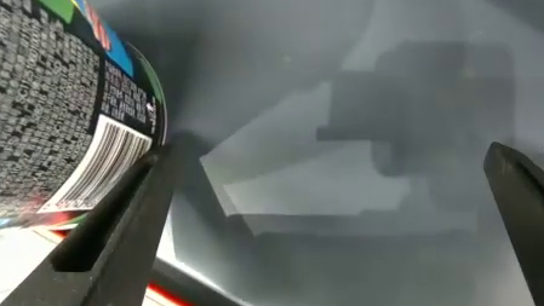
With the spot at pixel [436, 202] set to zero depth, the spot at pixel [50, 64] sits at -5.5 cm.
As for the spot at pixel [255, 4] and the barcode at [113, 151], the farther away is the spot at pixel [255, 4].
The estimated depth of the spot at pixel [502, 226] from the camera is 13.1 cm.
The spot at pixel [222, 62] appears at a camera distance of 14.2 cm.
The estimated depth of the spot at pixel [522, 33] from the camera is 14.4 cm.
